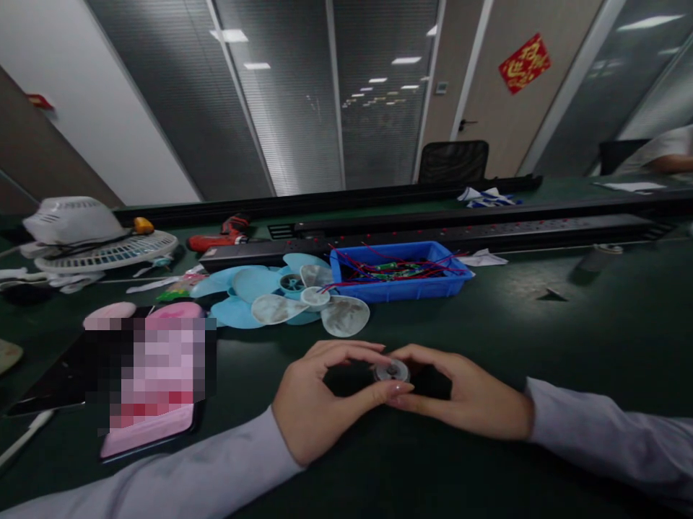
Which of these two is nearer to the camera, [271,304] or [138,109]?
[271,304]

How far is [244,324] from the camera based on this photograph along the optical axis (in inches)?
11.74

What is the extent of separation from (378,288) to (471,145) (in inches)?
73.75

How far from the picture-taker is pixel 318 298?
0.318 meters

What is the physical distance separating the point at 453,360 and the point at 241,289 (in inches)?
11.29

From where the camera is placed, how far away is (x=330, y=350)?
195mm

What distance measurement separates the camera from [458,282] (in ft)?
1.107

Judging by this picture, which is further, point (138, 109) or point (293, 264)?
point (138, 109)

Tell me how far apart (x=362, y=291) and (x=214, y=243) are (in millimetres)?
368

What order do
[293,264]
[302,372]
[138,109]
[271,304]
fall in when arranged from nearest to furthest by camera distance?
1. [302,372]
2. [271,304]
3. [293,264]
4. [138,109]

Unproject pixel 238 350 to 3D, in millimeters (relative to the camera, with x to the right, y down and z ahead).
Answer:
(-142, 159, 294)

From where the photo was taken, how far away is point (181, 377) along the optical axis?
248 millimetres

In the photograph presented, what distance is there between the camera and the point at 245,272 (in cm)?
36.1

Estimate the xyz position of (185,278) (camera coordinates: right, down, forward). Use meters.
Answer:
(-0.306, 0.049, 0.432)

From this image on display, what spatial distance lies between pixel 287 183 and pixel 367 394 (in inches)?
118.04

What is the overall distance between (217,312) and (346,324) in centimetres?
18.0

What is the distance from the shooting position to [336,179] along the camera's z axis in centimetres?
270.7

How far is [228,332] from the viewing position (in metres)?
0.312

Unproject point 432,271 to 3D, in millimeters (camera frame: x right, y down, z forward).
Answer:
(138, 27, 367)

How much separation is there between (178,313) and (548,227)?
70.1 centimetres

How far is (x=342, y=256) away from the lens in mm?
405

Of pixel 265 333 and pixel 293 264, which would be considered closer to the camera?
pixel 265 333

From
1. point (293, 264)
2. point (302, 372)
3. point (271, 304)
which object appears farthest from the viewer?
point (293, 264)
